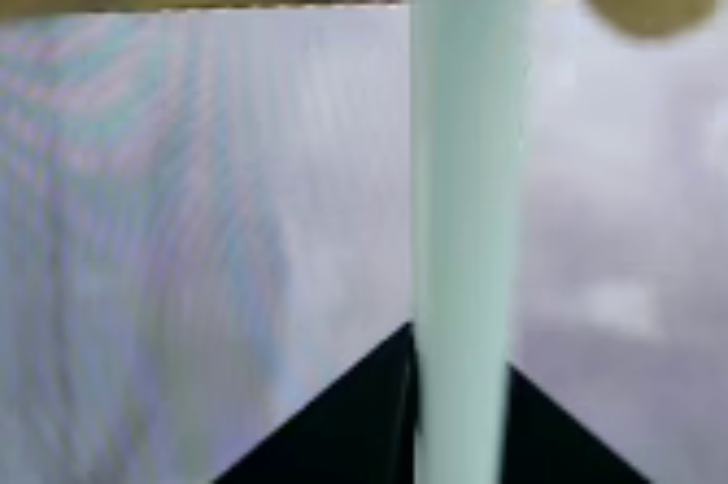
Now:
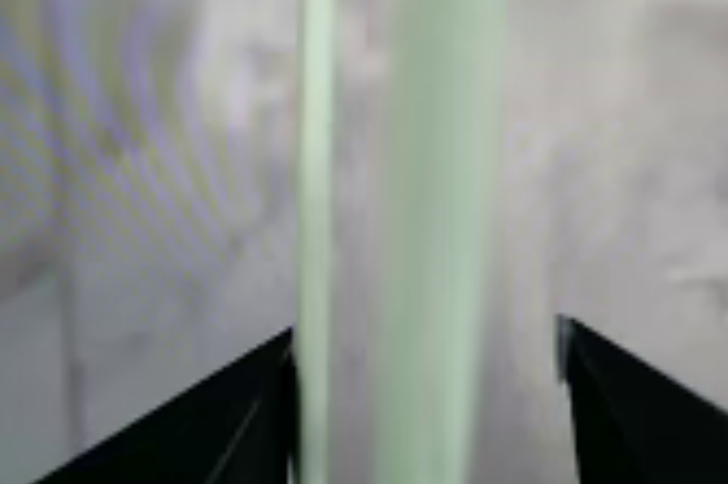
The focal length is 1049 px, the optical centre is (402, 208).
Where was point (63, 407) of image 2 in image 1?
out of view
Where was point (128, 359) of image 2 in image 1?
out of view
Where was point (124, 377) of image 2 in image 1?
out of view
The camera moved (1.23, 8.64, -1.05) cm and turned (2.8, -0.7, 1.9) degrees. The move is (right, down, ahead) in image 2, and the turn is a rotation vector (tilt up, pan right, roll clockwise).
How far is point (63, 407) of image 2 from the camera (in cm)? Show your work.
Match in image 1: out of view, so can't triangulate
Estimated depth ≈ 23.4 cm
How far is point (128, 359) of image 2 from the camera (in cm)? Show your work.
Match in image 1: out of view, so can't triangulate
Estimated depth ≈ 22.6 cm
